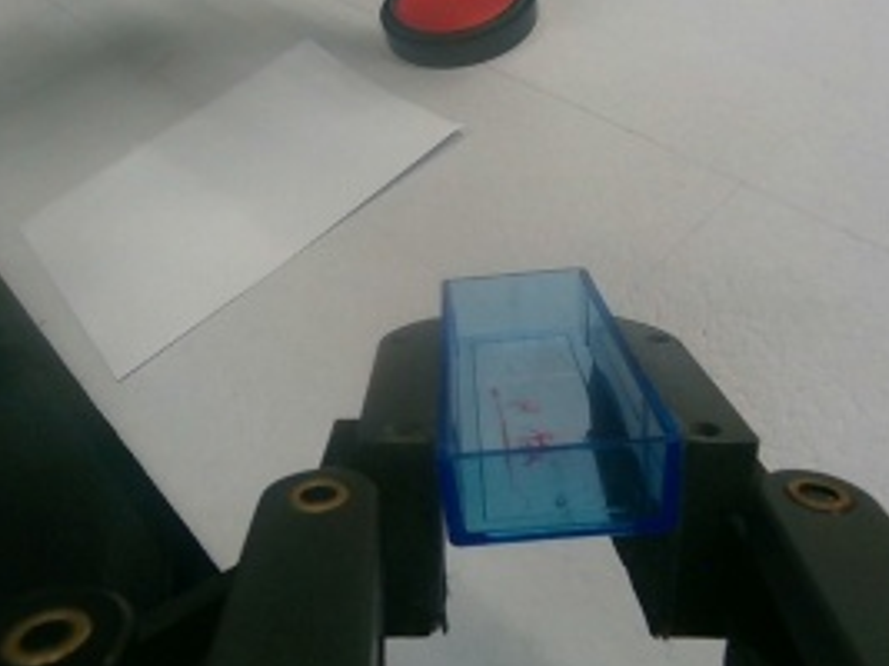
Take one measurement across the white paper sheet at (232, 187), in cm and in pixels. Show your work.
Physical size ≈ 14.6 cm
Opposite edges: (71, 302), (373, 88)
Size in the image = √((373 - 71)² + (302 - 88)²) = 370 px
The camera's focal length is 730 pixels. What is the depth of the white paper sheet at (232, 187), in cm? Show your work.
Distance = focal length · physical size / size in the image = 730 · 14.6 / 370 = 28.8 cm
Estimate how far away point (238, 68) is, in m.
0.333
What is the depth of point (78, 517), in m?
0.230
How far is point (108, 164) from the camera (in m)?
0.307
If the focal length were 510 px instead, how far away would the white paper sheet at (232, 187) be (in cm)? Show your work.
Distance = focal length · physical size / size in the image = 510 · 14.6 / 370 = 20.1 cm
